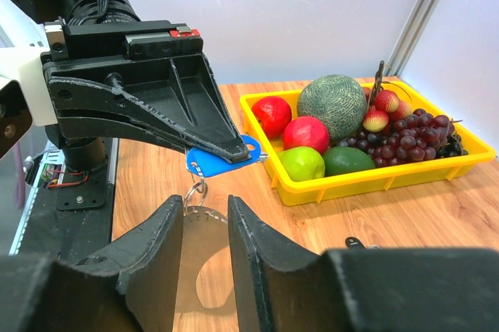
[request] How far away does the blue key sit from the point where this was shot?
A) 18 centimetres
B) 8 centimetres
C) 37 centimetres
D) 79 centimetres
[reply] A)
